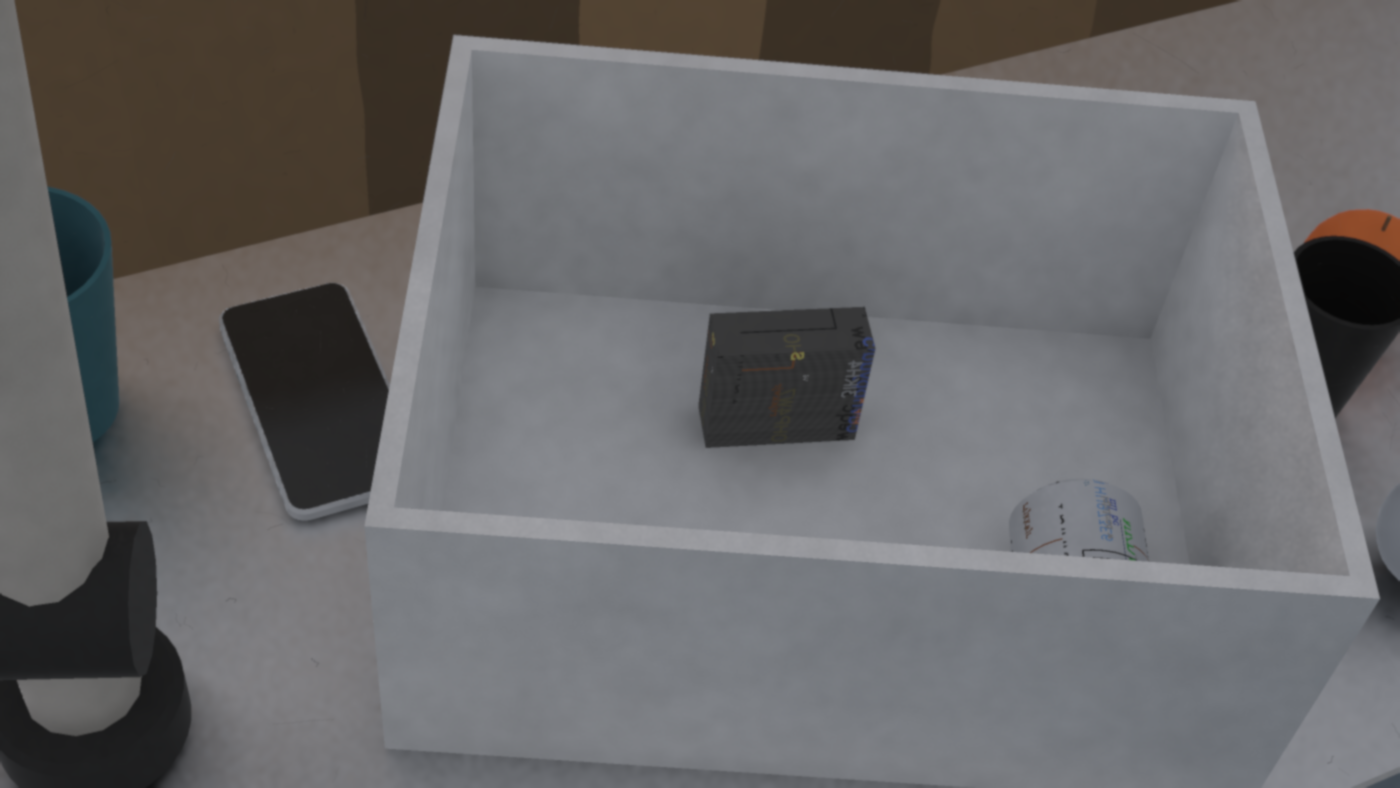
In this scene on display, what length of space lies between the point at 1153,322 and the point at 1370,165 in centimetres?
23.4

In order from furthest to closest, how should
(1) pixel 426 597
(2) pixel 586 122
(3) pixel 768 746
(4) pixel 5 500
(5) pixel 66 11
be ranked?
(5) pixel 66 11
(2) pixel 586 122
(3) pixel 768 746
(1) pixel 426 597
(4) pixel 5 500

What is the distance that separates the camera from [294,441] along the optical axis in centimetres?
95.3

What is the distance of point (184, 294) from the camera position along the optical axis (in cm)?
102.3

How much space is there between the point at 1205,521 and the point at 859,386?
0.606 ft

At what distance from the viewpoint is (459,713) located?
0.828 metres

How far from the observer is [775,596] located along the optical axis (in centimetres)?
75.2

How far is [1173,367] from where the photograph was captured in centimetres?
100.8

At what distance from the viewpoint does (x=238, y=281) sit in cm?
103.2

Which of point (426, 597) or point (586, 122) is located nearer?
point (426, 597)

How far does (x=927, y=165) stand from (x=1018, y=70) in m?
0.275

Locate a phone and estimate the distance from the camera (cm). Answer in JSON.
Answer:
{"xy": [311, 394], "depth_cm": 97.4}

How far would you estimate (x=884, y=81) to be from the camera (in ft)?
3.029

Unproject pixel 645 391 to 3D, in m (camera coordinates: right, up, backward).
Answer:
(-0.029, 0.001, -1.000)

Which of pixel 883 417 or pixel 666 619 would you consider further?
pixel 883 417

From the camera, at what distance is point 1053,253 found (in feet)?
3.305

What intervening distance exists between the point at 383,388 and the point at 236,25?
1.493 feet

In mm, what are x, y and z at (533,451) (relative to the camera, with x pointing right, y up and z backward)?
(-86, -30, -968)
